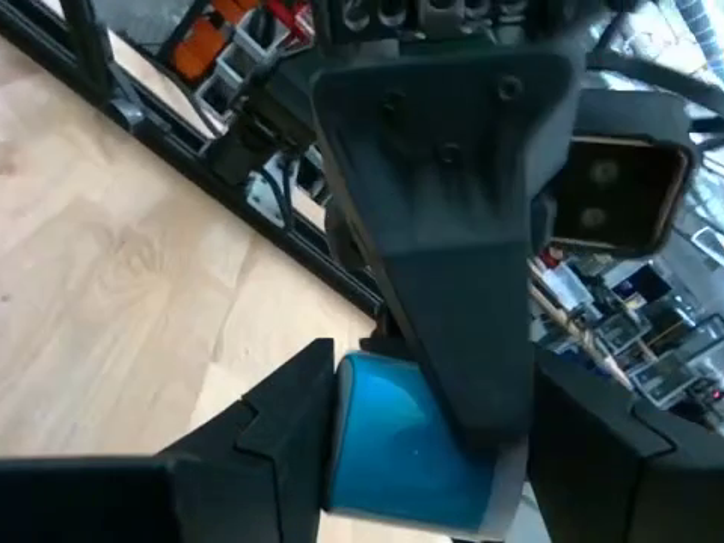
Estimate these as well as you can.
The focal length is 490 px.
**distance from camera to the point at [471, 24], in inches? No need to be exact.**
~4 in

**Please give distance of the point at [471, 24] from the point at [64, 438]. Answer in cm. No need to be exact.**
~26 cm

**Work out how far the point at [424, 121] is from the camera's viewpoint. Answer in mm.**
~105 mm

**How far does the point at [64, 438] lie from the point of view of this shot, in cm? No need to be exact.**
~24 cm

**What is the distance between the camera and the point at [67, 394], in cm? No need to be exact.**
~26 cm

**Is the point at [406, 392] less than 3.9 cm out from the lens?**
no

